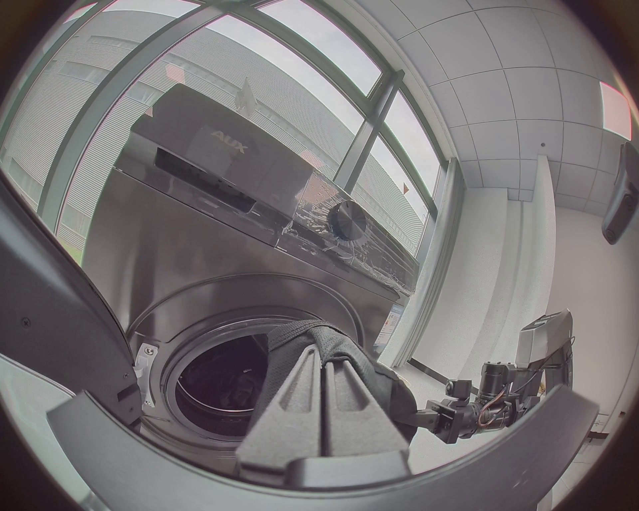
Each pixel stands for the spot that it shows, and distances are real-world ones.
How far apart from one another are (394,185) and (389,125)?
548 mm

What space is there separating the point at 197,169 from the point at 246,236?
0.286 feet

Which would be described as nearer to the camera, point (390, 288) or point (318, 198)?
point (318, 198)

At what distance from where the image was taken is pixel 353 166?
1005 millimetres

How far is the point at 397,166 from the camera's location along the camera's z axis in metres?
1.394

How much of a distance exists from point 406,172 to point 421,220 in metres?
0.628

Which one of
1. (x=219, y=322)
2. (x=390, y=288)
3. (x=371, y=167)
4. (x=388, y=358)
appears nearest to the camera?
(x=219, y=322)

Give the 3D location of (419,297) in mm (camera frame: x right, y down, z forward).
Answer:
(1067, 451, 1657)

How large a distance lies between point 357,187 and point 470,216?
204.2 centimetres

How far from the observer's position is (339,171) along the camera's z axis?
3.536 ft

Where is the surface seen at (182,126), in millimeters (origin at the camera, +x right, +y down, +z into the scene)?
(-137, -129, 118)

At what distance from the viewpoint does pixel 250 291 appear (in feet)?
0.674

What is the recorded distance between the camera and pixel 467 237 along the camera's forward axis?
6.250ft

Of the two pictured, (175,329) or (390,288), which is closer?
(175,329)

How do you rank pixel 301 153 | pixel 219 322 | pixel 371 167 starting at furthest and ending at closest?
pixel 371 167 > pixel 301 153 > pixel 219 322

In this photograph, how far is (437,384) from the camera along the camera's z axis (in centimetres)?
155.7

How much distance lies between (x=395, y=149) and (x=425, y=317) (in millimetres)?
1881

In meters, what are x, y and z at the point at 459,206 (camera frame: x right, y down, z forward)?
(1.988, -0.689, 1.977)

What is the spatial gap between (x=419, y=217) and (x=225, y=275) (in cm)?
206.9

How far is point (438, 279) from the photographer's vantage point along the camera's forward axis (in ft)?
5.953

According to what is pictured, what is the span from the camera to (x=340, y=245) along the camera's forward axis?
249 millimetres

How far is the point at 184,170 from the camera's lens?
134mm

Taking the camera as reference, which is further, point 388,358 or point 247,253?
point 388,358
